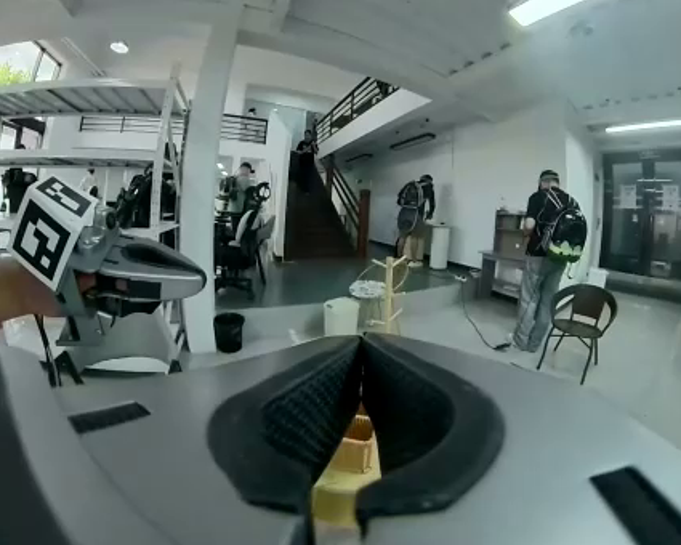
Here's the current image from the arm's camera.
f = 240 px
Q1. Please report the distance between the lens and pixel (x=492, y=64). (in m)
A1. 1.524 metres.

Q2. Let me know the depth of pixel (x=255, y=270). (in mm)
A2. 3291 millimetres.

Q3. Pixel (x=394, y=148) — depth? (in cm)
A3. 444.8 centimetres.

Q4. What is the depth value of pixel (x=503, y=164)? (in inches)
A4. 109.8 inches.

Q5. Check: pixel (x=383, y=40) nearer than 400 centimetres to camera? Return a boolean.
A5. True

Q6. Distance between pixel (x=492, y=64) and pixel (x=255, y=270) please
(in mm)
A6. 3762 millimetres.

